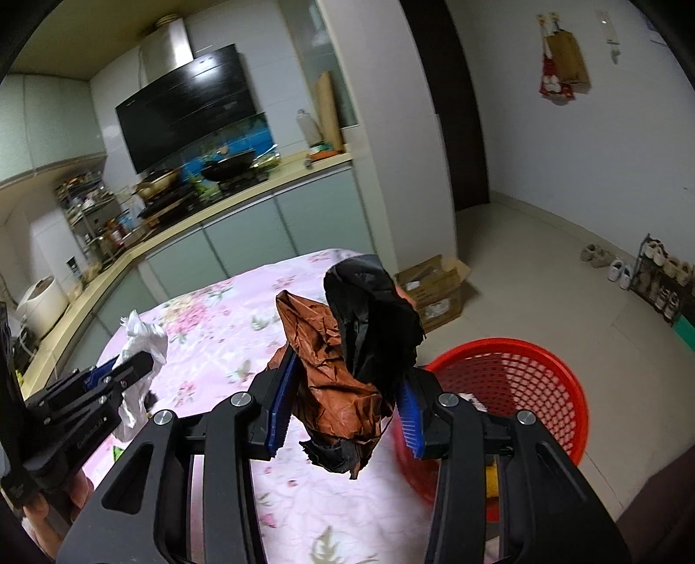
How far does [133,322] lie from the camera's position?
142mm

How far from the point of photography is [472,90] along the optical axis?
1.561 meters

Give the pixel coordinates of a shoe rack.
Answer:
(651, 278)

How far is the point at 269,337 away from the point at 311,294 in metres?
0.101

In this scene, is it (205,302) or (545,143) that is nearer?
(205,302)

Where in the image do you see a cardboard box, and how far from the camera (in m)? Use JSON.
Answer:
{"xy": [433, 290], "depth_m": 1.063}

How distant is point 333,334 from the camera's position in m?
0.103

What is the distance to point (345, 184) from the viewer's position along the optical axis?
3.846 feet

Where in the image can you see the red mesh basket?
(521, 382)

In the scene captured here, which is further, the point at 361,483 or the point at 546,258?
the point at 546,258

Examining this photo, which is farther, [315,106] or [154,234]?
[315,106]

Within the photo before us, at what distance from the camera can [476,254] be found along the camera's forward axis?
1.522 metres

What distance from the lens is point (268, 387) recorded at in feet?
0.277

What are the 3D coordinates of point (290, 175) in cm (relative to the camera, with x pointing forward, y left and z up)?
(108.6, 23.7, 48.2)

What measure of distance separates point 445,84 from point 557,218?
1317mm

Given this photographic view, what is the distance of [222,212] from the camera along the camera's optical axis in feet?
3.572

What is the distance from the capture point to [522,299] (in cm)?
111.6

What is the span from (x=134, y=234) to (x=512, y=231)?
2461 millimetres

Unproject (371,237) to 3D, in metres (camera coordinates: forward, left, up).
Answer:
(1.347, -0.133, 0.245)

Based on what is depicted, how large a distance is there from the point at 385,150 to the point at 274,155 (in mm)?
903
